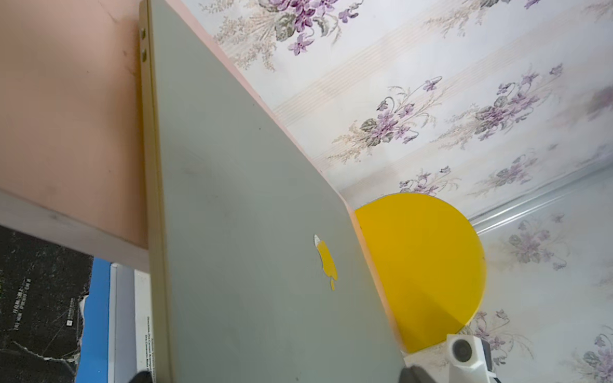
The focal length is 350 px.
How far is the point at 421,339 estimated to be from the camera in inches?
17.44

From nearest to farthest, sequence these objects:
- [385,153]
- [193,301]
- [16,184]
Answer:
1. [16,184]
2. [193,301]
3. [385,153]

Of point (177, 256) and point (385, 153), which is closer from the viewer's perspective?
point (177, 256)

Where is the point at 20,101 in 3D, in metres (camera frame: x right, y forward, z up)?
(-0.078, 0.090, 0.023)

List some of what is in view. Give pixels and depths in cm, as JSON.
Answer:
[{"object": "laptop lid", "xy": [248, 257], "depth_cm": 14.4}]

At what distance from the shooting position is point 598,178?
2.599 ft

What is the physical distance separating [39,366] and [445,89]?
1.774ft

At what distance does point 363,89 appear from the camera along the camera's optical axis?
45.2 centimetres

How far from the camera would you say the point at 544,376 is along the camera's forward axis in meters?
0.724

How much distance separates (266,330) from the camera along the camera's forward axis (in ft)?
0.433

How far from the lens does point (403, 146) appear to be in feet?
1.873

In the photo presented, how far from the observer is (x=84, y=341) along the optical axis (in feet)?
1.124

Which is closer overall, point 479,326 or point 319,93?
point 319,93

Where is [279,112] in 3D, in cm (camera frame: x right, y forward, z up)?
(-3.6, 44.1, 9.4)

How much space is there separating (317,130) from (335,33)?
137 mm

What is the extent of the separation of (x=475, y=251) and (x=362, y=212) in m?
0.161

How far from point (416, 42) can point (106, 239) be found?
0.409 metres

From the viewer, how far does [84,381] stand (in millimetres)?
329
